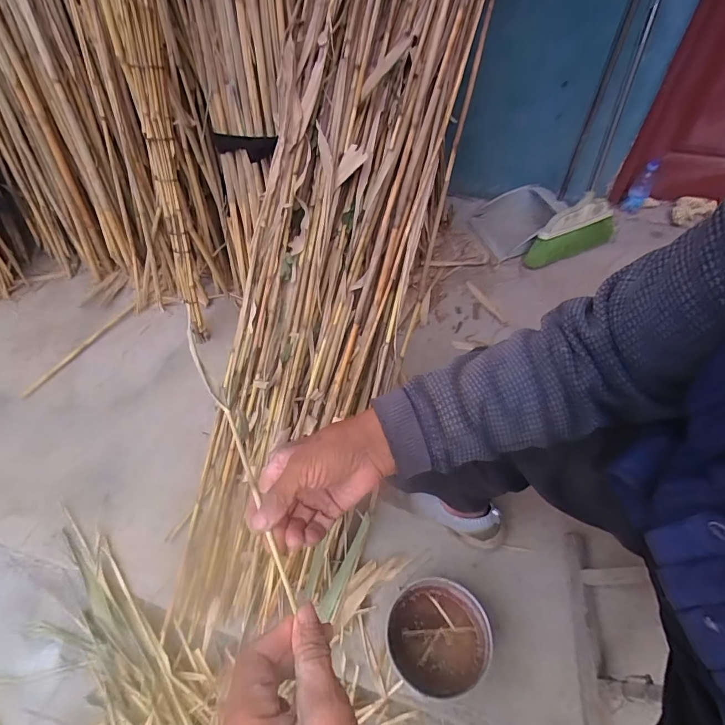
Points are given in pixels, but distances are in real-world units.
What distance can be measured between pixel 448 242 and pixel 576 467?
1084 millimetres

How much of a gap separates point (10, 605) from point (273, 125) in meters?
1.07

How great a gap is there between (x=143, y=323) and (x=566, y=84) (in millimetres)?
1409

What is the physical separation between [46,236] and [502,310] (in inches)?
54.77

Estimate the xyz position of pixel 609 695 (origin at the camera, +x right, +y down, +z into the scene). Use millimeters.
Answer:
(370, 500, 641)

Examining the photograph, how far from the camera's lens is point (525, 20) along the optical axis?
37.40 inches

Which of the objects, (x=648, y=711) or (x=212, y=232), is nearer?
(x=648, y=711)

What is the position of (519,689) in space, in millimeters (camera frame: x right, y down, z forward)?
(245, 512, 668)

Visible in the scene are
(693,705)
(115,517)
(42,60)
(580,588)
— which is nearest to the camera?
(693,705)

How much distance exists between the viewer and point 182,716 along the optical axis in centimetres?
66.8

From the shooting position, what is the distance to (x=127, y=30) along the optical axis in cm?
79.1

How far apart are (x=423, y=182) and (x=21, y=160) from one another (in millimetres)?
1191

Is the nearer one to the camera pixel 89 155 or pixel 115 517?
pixel 115 517

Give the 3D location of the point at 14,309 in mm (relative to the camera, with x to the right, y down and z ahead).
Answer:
(-1033, -157, 1269)

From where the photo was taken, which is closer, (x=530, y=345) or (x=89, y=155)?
(x=530, y=345)

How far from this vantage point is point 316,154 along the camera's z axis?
620mm

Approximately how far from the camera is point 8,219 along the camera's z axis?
48.74 inches

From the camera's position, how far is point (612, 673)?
0.68 m

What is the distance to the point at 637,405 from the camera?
14.24 inches

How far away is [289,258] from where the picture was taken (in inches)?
24.74

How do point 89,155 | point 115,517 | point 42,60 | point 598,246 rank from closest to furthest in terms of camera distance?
point 115,517 → point 42,60 → point 89,155 → point 598,246

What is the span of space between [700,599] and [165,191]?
105.3 centimetres

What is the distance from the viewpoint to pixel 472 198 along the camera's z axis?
146.2 cm
